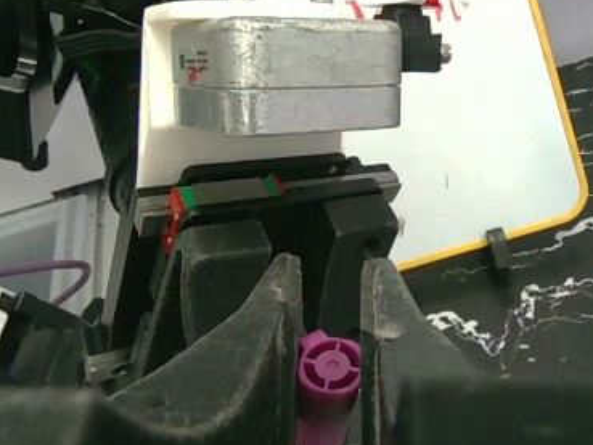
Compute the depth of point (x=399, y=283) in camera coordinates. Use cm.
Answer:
About 12.4 cm
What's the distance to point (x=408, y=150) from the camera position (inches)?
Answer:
About 20.7 in
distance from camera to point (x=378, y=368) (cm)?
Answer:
About 8.7 cm
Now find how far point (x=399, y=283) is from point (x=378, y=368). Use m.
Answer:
About 0.038 m
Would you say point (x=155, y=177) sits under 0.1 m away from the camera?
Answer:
No
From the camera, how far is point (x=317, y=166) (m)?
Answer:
About 0.197 m
